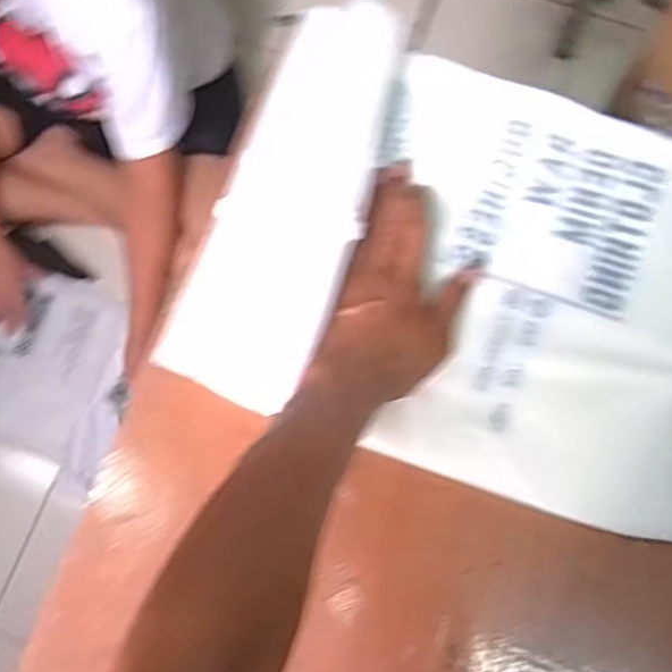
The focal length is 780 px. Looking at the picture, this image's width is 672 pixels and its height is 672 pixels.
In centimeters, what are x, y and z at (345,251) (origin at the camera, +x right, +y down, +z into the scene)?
(0.6, -5.4, 53.1)

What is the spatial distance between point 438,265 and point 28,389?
38.67 inches

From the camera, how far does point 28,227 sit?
1.376m

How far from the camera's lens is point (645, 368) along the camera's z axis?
553mm

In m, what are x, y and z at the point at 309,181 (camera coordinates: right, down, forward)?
(-0.020, -0.106, 0.562)

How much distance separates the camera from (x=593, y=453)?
524 millimetres

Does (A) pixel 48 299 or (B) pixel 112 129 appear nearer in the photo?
(B) pixel 112 129

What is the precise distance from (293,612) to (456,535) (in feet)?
0.542

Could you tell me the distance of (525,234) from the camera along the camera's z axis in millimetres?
581

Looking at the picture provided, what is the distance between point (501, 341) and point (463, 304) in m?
0.037

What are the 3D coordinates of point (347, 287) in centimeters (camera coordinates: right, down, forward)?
(0.7, -3.0, 53.5)

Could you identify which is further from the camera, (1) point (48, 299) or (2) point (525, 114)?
(1) point (48, 299)

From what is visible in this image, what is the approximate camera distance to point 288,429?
457mm

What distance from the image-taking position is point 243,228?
56.0cm

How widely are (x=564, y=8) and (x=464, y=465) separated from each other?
4.106 feet

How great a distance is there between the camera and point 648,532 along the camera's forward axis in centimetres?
49.2

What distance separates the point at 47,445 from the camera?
52.06 inches

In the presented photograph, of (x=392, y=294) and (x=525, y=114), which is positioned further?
(x=525, y=114)

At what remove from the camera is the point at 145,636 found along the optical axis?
0.318 metres

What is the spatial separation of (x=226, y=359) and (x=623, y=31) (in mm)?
1170

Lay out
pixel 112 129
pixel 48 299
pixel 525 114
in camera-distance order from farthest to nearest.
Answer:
1. pixel 48 299
2. pixel 112 129
3. pixel 525 114

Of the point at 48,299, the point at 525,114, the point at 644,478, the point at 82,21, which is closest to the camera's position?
the point at 644,478

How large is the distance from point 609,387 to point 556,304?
0.226ft
